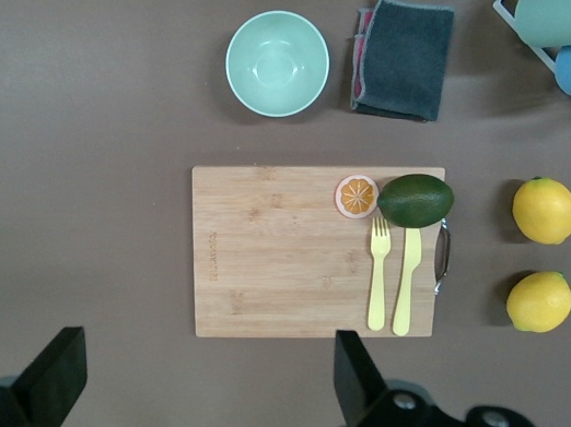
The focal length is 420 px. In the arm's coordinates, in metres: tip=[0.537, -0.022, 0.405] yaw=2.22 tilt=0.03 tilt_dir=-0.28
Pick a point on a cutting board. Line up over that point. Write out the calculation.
Cutting board: pixel (281, 263)
Going straight down, the gripper lands at: (237, 192)
Gap right in the image ≈ 0.058 m
Gap up in the image ≈ -0.098 m
Image right, in the arm's axes = (cos(yaw), sin(yaw)) = (cos(2.22), sin(2.22)) = (-0.605, 0.797)
Image up, in the arm's axes = (-sin(yaw), cos(yaw)) = (-0.797, -0.605)
Move = gap right × image right + gap up × image up = 0.058 × (-0.605, 0.797) + (-0.098) × (-0.797, -0.605) = (0.043, 0.106) m
New position = tip + move = (0.537, -0.022) + (0.043, 0.106) = (0.580, 0.084) m
Distance to move = √(0.043² + 0.106²) = 0.114 m
Lined up before the move (within 0.02 m)? 0.114 ≥ 0.02, so no
